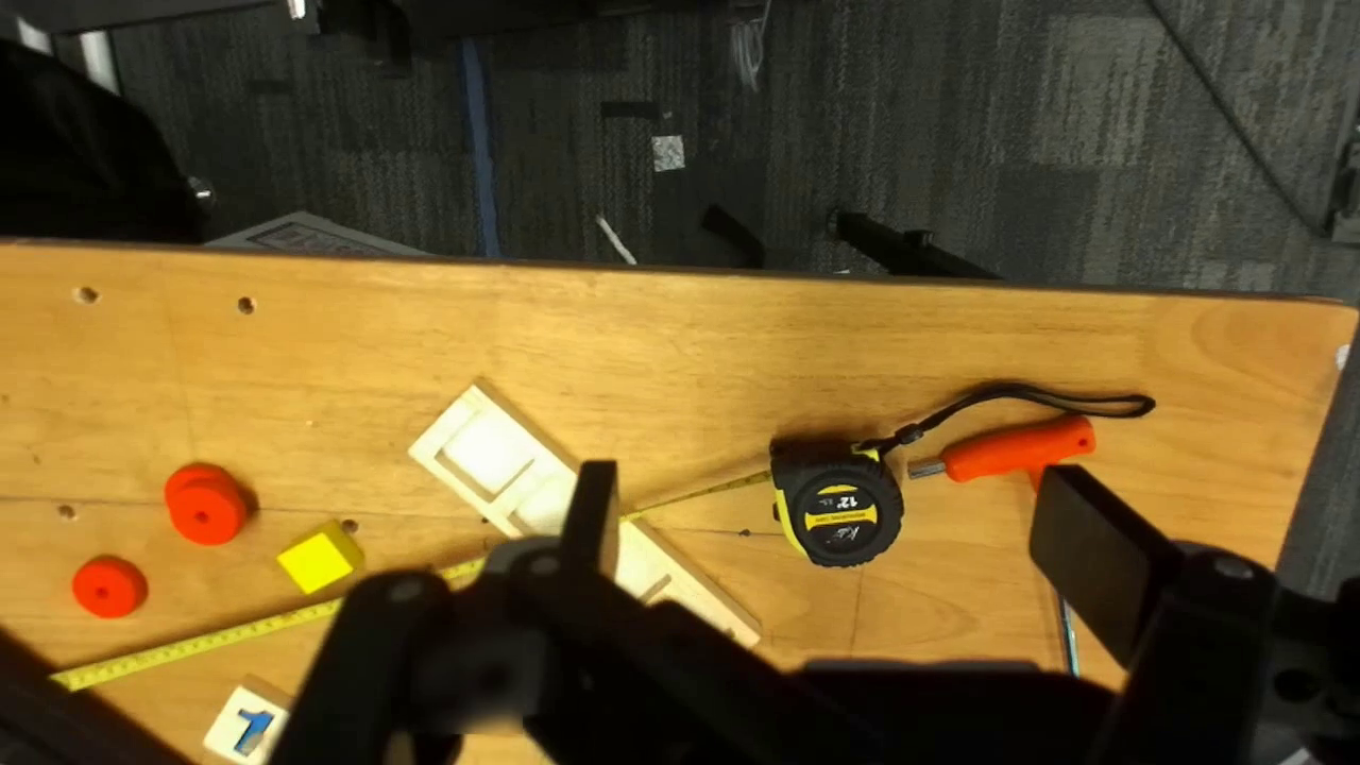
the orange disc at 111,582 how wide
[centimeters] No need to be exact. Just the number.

4

